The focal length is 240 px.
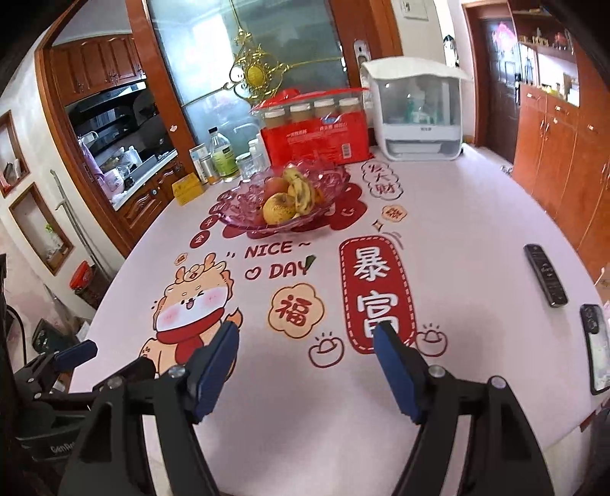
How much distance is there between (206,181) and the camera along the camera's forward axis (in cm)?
78.6

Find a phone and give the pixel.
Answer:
[597, 343]

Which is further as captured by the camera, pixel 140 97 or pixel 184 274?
pixel 140 97

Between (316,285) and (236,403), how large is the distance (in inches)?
7.99

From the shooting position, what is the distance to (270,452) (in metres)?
0.19

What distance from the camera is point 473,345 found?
0.22m

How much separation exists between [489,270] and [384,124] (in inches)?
17.32

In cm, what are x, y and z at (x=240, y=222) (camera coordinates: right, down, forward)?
(-13.0, -8.1, 44.7)

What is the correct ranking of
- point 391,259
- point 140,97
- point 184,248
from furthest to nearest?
1. point 140,97
2. point 184,248
3. point 391,259

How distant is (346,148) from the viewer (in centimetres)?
58.4

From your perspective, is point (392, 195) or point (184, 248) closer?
point (392, 195)

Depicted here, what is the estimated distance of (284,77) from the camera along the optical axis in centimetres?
57.9

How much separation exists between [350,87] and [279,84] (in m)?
0.23

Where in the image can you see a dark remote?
(545, 275)

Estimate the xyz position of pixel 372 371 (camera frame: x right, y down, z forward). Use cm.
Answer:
(7.7, 12.4, 23.9)

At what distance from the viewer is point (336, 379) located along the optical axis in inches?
9.57

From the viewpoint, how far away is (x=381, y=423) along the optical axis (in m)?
0.20

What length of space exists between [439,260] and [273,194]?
348 millimetres

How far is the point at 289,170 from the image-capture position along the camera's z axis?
45.8 cm
